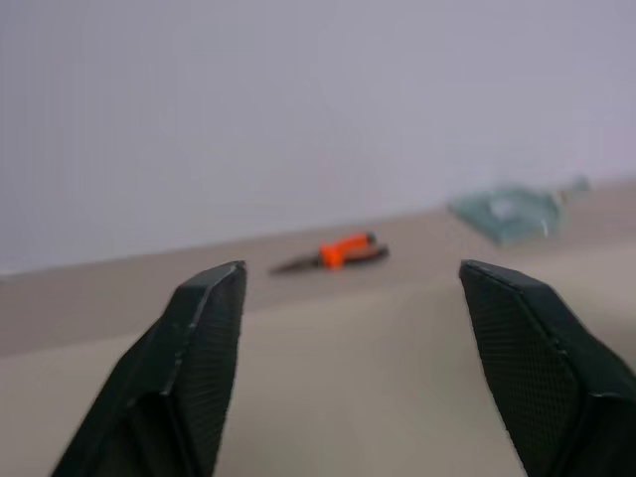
The surface at (225, 389) appears at a camera distance of 8.3 cm.
From the viewpoint of this photo, the pale grey-green packet at (511, 211) is 57.3 cm away.
The Euclidean distance from the pale grey-green packet at (511, 211) to the surface at (225, 389) measures 58.2 cm.
